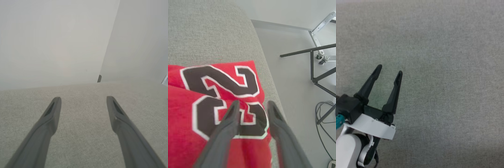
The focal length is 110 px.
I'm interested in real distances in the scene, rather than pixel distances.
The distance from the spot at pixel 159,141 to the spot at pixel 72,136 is 6.7in.
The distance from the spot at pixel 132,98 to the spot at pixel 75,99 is 6.9in.
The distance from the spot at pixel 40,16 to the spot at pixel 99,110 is 15.9in.
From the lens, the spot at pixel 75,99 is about 11.3in away.
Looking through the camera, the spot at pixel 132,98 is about 13.5in away.
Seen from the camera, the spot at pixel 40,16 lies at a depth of 16.5in.
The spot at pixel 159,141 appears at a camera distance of 8.7in.
